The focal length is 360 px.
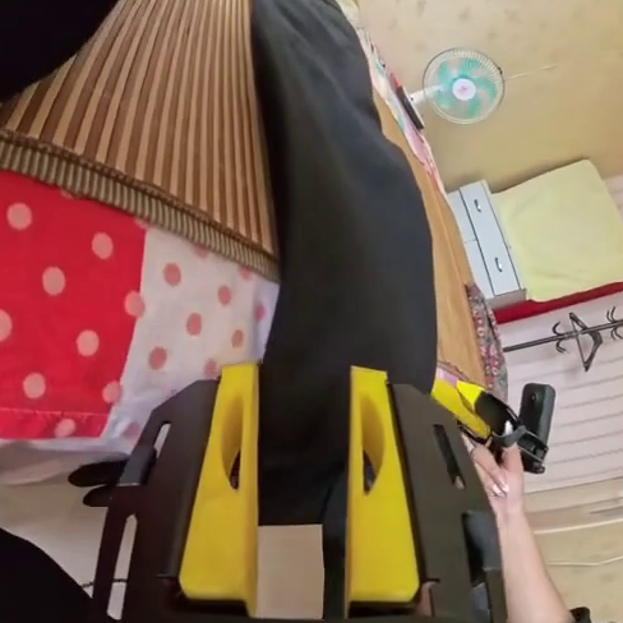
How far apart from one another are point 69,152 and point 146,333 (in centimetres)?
6.8

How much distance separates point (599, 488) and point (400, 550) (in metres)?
3.044

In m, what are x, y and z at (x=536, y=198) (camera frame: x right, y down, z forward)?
(1.596, -0.869, 2.262)

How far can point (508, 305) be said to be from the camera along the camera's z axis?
7.657 ft

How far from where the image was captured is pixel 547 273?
2.163 metres

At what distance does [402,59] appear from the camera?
1.512m

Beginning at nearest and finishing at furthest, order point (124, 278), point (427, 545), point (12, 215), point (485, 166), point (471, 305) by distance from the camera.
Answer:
point (427, 545), point (12, 215), point (124, 278), point (471, 305), point (485, 166)

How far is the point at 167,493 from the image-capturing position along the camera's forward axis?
0.070m

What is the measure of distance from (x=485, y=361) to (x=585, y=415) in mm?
1885

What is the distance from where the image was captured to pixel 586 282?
2.021 meters

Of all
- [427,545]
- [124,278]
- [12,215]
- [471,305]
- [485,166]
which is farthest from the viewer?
[485,166]

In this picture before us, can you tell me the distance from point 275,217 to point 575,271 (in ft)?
8.533

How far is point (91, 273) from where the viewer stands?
0.103 m

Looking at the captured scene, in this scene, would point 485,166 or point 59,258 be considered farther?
point 485,166

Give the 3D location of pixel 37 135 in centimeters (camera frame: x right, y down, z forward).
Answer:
(-8.5, -6.0, 8.9)

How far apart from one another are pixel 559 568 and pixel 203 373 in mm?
1654

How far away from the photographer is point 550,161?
86.10 inches

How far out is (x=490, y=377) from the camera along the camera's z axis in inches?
39.73

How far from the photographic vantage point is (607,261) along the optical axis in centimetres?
195.0

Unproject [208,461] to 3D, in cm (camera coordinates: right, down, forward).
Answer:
(-2.5, 3.5, 7.9)

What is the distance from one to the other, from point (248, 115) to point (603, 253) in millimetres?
2681

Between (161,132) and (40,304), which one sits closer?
(40,304)

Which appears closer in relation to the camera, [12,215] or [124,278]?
[12,215]
